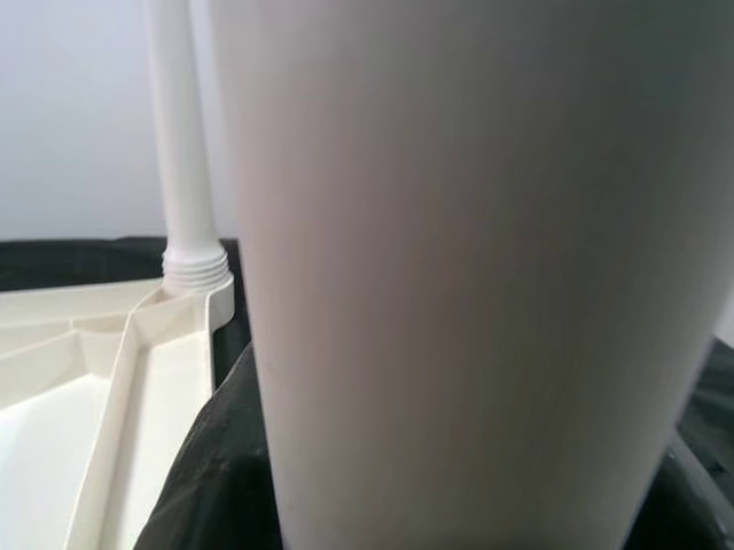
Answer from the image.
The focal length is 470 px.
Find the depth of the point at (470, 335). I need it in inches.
Estimated at 1.9 inches.
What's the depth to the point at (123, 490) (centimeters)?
It's 26.2 centimeters away.
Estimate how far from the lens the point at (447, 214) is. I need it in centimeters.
Roughly 4.3 centimeters from the viewpoint.
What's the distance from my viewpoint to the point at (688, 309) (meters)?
Depth: 0.051 meters.
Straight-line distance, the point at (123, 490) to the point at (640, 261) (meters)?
It comes to 0.300 meters.
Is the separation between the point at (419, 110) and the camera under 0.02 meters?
No.
